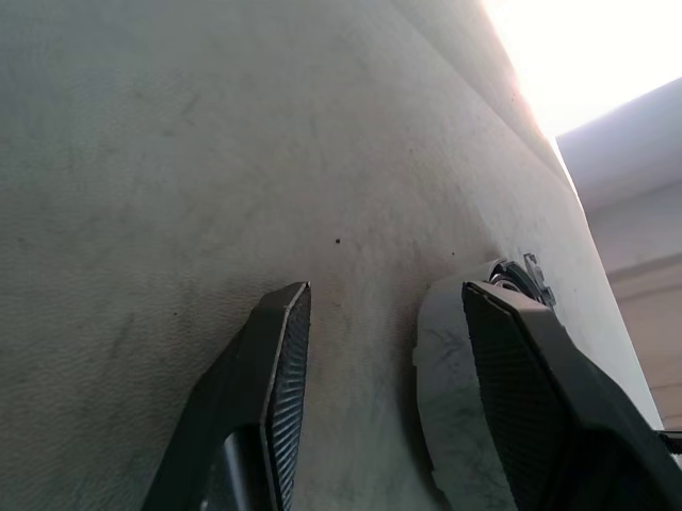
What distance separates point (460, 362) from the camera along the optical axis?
0.407 ft

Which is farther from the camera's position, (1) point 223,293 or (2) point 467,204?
(2) point 467,204

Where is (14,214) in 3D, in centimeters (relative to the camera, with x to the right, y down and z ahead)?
(-5.6, -0.7, 7.0)

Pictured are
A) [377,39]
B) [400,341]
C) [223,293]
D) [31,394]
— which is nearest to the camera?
[31,394]

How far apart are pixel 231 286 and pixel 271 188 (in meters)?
0.034

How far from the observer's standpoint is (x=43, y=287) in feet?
0.230

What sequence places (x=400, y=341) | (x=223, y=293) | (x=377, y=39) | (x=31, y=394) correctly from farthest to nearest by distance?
(x=377, y=39)
(x=400, y=341)
(x=223, y=293)
(x=31, y=394)

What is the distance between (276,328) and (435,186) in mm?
156

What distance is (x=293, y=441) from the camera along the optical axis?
80 millimetres

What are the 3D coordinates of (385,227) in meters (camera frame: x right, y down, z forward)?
(0.017, -0.012, 0.160)

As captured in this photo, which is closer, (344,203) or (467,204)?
(344,203)

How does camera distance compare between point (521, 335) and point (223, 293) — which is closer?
point (521, 335)

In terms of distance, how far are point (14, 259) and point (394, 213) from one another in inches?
5.04

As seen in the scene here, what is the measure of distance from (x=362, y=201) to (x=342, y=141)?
25 mm

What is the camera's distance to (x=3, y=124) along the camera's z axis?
7.4cm

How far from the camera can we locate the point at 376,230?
0.506ft

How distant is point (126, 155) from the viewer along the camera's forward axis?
9.0 centimetres

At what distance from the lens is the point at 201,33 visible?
0.119 meters

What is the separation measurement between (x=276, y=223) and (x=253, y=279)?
0.020 meters

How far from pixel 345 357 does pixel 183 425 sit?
6.0 centimetres

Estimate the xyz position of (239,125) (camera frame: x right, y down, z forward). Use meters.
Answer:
(-0.029, -0.037, 0.117)

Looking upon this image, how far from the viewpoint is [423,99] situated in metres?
0.252

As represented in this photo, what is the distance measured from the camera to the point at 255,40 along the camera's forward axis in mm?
137
